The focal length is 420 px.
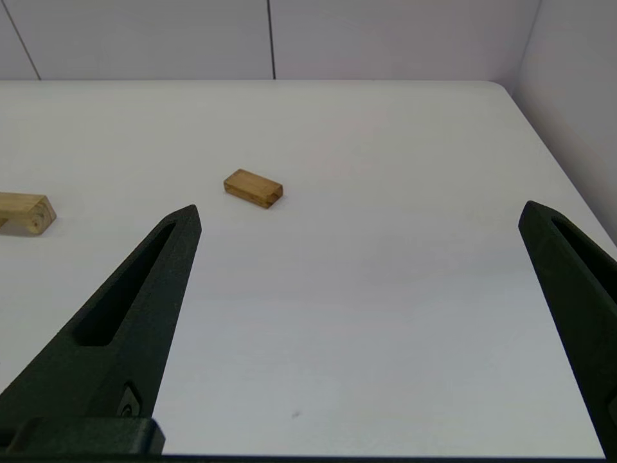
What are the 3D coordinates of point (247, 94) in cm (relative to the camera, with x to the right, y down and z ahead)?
(-9.4, -21.3, 65.1)

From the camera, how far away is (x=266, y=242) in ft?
1.314

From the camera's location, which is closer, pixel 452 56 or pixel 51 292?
pixel 51 292

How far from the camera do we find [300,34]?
0.641m

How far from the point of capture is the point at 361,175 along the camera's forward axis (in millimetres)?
479

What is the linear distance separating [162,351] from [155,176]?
16.94 inches

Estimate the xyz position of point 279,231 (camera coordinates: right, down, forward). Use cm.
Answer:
(-2.9, 0.0, 41.1)

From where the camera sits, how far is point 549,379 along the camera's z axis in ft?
0.940

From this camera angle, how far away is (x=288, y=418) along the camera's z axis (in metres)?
0.273

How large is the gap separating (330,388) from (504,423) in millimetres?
117

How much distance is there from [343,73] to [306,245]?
0.398 m

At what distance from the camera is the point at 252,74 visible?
689 millimetres

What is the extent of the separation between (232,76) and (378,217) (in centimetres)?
41.2

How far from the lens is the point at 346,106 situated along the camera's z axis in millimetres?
613

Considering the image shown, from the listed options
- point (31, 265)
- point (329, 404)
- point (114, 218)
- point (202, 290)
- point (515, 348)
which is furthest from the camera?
point (114, 218)

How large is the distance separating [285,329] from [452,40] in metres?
0.544

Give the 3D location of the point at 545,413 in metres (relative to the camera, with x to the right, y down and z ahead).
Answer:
(0.158, 0.121, 0.268)

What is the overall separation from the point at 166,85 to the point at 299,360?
55.7cm

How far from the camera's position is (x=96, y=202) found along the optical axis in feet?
1.496

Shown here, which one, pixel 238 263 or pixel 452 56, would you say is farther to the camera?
pixel 452 56

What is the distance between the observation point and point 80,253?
15.62 inches

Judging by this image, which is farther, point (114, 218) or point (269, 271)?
point (114, 218)

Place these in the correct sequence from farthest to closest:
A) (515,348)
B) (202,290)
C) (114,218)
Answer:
(114,218) → (202,290) → (515,348)
